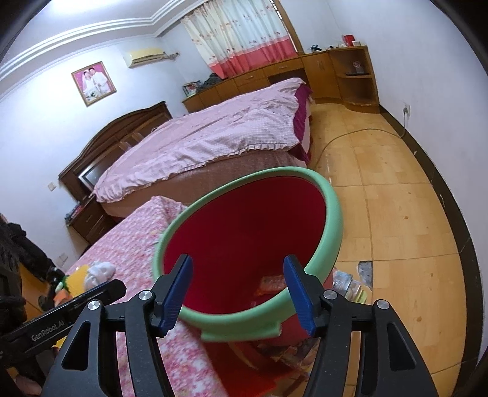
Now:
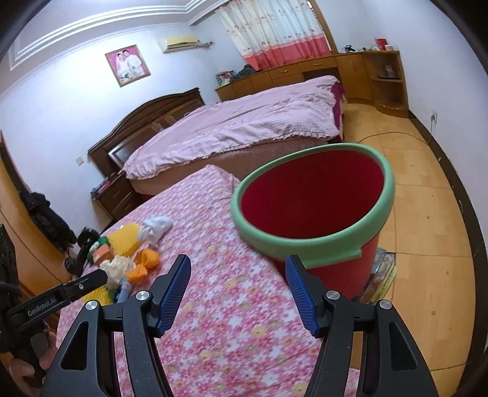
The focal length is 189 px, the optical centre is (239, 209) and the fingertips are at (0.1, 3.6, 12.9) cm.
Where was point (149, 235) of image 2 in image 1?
[92, 284]
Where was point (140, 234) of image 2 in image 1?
[85, 283]
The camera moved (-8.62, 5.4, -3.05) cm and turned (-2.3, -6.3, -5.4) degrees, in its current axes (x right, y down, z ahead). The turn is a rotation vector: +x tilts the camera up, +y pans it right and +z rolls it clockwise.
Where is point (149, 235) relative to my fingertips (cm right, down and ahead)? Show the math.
In image 1: (92, 284)
Lens distortion: too large to triangulate
Estimated depth ≈ 30.4 cm
Right of the camera ≈ -15.9 cm
Down from the camera ≈ 4.7 cm
From the fingertips = (right, down, depth) - fingertips = (-15.9, 4.7, 30.4) - (0.1, 3.6, 12.9) = (-16.0, 1.1, 17.5) cm
Between the fingers? no
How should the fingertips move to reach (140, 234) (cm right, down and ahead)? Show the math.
In image 1: (85, 283)
Lens distortion: too large to triangulate
Estimated depth ≈ 30.1 cm
Right of the camera ≈ -17.6 cm
Down from the camera ≈ 4.4 cm
From the fingertips = (right, down, depth) - fingertips = (-17.6, 4.4, 30.1) - (0.1, 3.6, 12.9) = (-17.7, 0.8, 17.2) cm
Between the fingers? no
